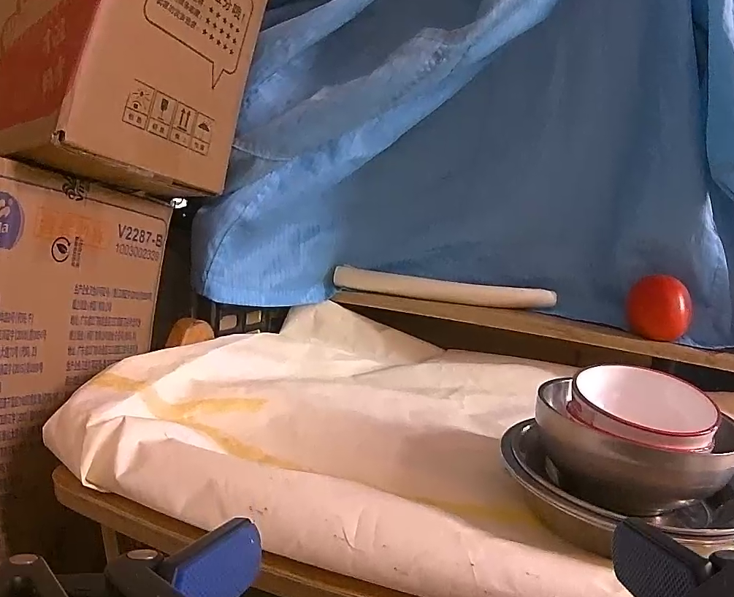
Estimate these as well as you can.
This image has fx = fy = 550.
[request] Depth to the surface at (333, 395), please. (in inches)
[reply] 15.5 in
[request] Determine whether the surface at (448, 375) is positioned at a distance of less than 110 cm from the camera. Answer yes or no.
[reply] Yes
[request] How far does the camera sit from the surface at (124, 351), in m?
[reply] 0.380 m
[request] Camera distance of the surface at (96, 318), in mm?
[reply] 349 mm
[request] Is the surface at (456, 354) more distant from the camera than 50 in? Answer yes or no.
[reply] No
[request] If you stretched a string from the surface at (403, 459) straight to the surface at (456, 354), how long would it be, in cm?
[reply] 27.3 cm
